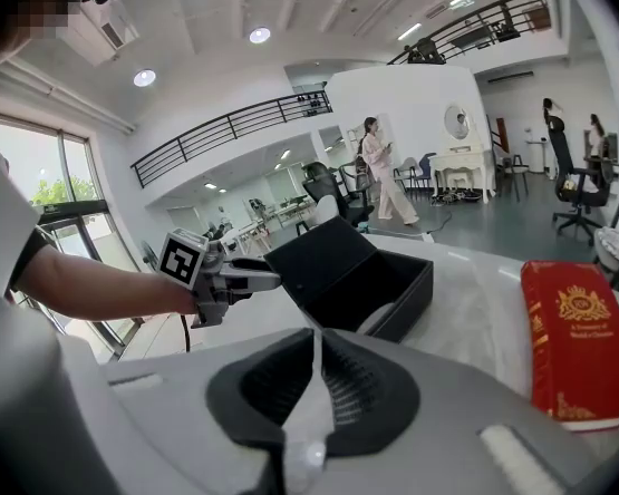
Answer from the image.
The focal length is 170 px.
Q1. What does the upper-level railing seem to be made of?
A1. It seems to be made of dark metal bars.

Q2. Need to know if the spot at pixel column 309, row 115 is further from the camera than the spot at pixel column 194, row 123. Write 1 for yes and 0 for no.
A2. 1

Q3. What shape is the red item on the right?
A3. It is rectangular, like a thick book.

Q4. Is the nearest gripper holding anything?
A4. No, nothing can be seen held between its black jaws.

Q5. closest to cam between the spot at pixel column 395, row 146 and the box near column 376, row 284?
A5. the box near column 376, row 284

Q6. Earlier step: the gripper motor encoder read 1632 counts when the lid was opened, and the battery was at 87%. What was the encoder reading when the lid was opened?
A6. The encoder read 1632 counts.

